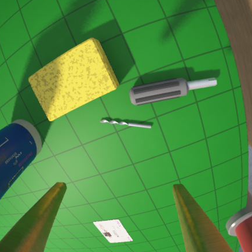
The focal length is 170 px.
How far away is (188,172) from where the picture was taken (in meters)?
0.22

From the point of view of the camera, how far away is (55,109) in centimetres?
17.1

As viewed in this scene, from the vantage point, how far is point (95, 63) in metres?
0.15

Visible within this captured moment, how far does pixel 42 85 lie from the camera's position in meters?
0.16

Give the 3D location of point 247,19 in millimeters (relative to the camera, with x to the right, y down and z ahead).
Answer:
(456, -416, 433)

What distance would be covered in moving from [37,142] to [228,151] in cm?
27.0

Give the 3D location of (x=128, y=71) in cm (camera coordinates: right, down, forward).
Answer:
(0.2, -6.0, 17.9)

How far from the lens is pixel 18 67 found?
0.18m

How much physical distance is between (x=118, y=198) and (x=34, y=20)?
0.28 m

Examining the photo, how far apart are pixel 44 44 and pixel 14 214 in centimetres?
38.6

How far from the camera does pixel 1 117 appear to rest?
0.700 ft

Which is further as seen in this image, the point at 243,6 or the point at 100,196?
the point at 243,6

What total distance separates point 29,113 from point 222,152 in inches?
10.84

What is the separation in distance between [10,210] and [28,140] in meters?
0.27

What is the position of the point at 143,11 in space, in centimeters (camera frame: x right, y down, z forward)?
(1.7, -12.4, 15.3)

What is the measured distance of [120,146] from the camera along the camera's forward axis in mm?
215

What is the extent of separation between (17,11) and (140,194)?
0.32 meters

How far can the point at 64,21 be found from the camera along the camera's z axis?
16.1 cm

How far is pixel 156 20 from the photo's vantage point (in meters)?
0.15
